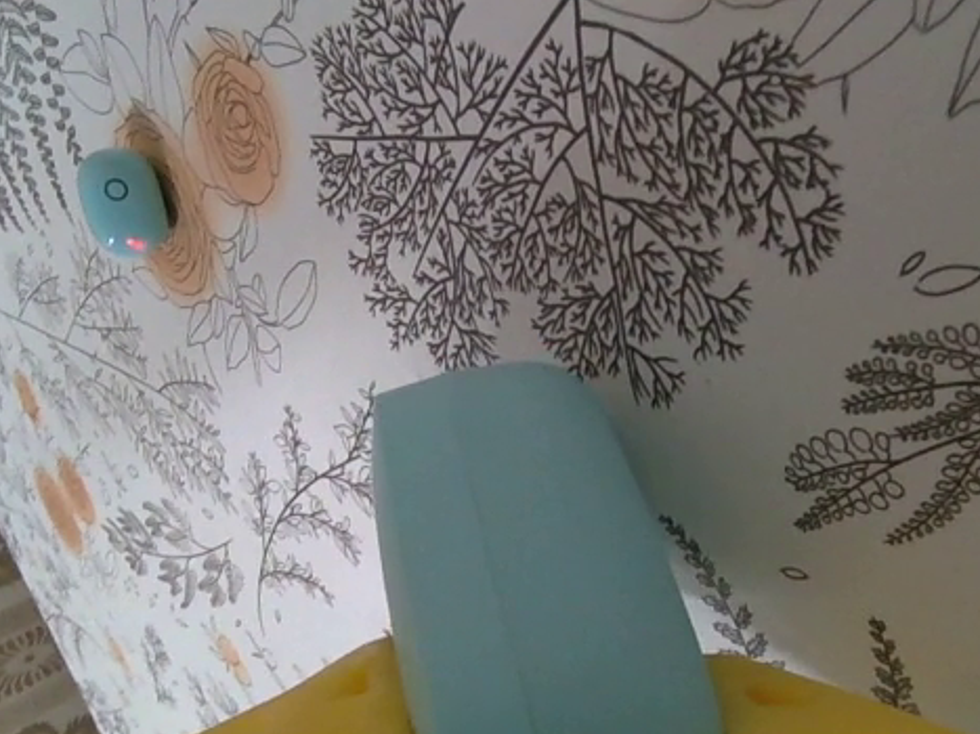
Would the tiny teal-blue earbud at (126,204) survive a crop that discards the left half of the image?
no
Scanning the camera image from right to left, does the tiny teal-blue earbud at (126,204) show up earlier than the gripper?
no
